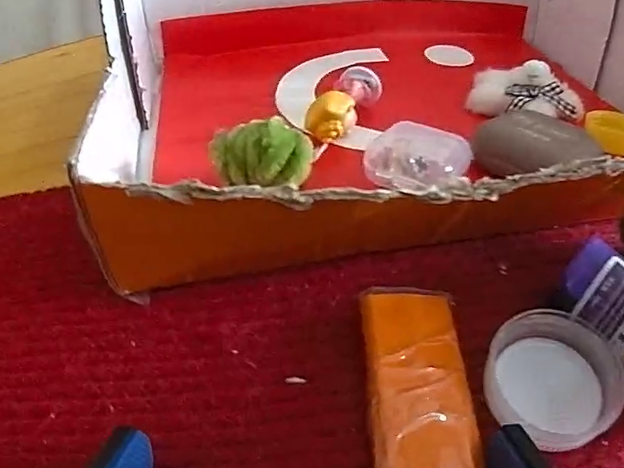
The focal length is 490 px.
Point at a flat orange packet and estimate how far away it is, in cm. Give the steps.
Pixel: (424, 421)
Edges: (367, 422), (474, 408)
Size in pixels = √((474 − 367)² + (422 − 408)²) = 108 px
Real size ≈ 2.7 cm
Depth = focal length × real size ÷ size in pixels = 490 × 2.7 ÷ 108 = 12.2 cm
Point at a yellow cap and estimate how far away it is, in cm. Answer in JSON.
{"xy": [615, 133], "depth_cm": 18.6}
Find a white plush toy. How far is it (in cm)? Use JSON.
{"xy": [524, 87], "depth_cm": 21.8}
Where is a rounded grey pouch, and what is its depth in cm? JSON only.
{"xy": [537, 141], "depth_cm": 16.7}
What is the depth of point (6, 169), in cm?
21.3
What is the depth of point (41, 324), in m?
0.142
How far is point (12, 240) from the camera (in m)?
0.169
